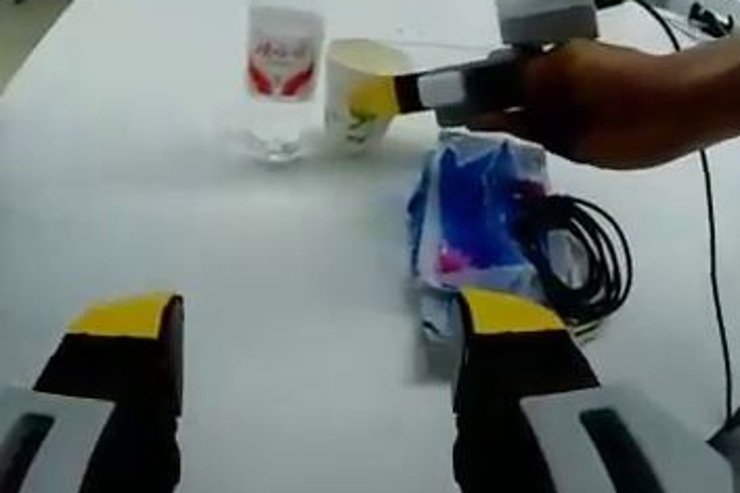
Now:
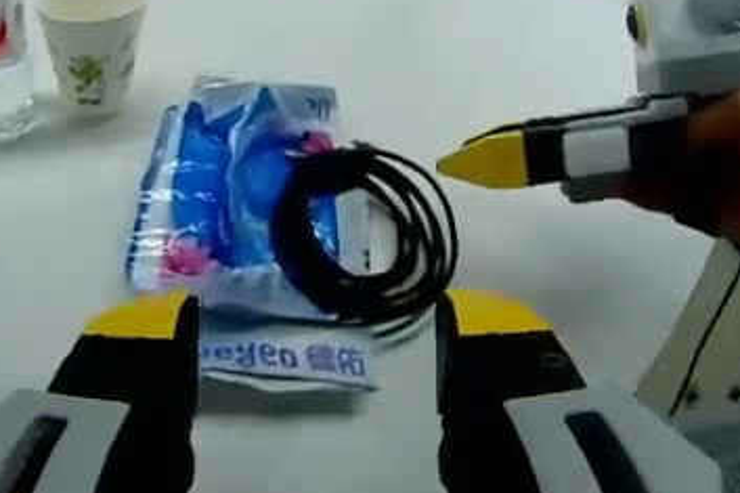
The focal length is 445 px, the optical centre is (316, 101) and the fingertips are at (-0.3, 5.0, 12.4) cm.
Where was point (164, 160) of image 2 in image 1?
[430, 190]
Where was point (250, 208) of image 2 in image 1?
[502, 228]
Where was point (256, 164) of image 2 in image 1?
[499, 199]
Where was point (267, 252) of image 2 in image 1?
[522, 257]
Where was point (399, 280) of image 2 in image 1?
[588, 295]
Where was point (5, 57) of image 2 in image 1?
[303, 94]
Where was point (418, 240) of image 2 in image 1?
[602, 270]
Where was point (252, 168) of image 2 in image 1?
[497, 202]
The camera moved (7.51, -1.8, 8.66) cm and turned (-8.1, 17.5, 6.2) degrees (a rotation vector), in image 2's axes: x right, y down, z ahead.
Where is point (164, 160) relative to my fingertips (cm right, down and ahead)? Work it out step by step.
In image 1: (430, 190)
Lens distortion: too large to triangulate
Estimated depth ≈ 24.0 cm
Right of the camera ≈ -8.6 cm
Down from the camera ≈ 3.4 cm
From the fingertips = (right, down, depth) − fingertips = (-8.6, 3.4, 24.0) − (-0.3, 5.0, 12.4) = (-8.3, -1.6, 11.6) cm
Between the fingers? no
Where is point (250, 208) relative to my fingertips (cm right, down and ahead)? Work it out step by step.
In image 1: (502, 228)
Lens distortion: too large to triangulate
Estimated depth ≈ 21.7 cm
Right of the camera ≈ -3.3 cm
Down from the camera ≈ 5.4 cm
From the fingertips = (right, down, depth) − fingertips = (-3.3, 5.4, 21.7) − (-0.3, 5.0, 12.4) = (-3.0, 0.4, 9.3) cm
Between the fingers? no
